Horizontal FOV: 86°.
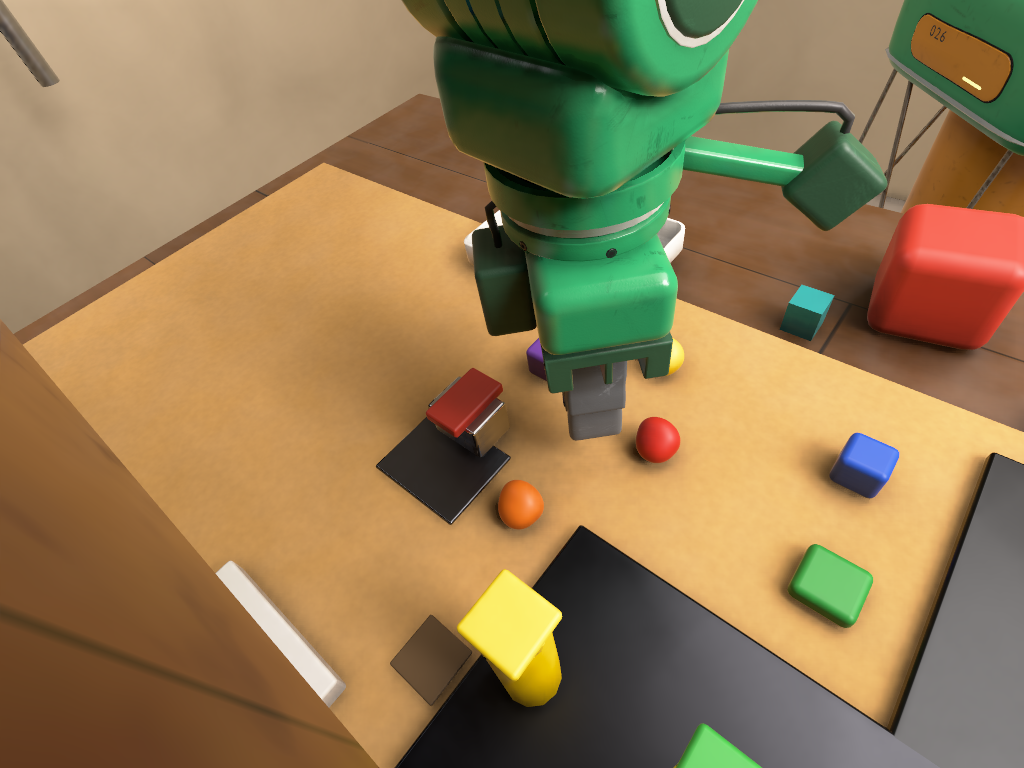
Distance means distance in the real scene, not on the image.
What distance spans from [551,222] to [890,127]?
189.9 centimetres

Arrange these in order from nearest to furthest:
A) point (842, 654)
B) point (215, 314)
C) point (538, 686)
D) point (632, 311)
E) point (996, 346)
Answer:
point (632, 311)
point (538, 686)
point (842, 654)
point (996, 346)
point (215, 314)

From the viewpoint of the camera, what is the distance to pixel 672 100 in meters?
0.154

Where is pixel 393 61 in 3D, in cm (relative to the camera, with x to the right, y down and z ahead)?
(-39.3, -106.8, 180.6)

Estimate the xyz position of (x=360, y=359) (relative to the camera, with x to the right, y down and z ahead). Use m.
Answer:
(-0.115, -0.019, 0.414)

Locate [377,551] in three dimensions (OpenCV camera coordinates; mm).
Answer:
(-77, 96, 312)

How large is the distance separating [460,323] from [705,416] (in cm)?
19.4

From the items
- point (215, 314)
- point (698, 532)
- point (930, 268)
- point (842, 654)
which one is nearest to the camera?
point (842, 654)

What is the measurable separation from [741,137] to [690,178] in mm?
1611

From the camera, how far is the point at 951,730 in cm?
22.2

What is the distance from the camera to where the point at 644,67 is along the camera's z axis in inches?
5.02

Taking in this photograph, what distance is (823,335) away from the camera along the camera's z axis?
0.386 meters

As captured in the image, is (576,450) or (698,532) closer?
(698,532)

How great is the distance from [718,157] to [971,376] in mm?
287

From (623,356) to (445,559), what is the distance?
16.6cm

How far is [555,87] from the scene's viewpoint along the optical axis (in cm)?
13.9

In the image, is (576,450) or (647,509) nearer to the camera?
(647,509)

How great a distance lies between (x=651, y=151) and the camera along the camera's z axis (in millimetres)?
160

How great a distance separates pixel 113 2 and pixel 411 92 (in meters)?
0.895

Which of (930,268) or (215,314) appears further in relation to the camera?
(215,314)

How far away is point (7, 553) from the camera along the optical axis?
34mm

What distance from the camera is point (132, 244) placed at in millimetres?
1448

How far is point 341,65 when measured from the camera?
1.676m
